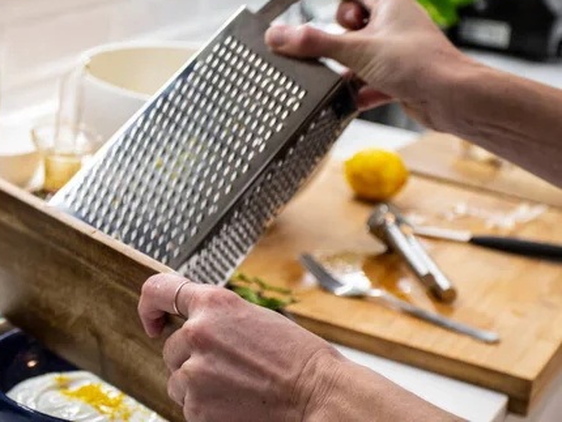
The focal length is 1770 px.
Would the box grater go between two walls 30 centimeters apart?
Yes
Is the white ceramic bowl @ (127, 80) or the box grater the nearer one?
Should be the box grater.
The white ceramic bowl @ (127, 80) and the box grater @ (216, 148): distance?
~36 centimeters
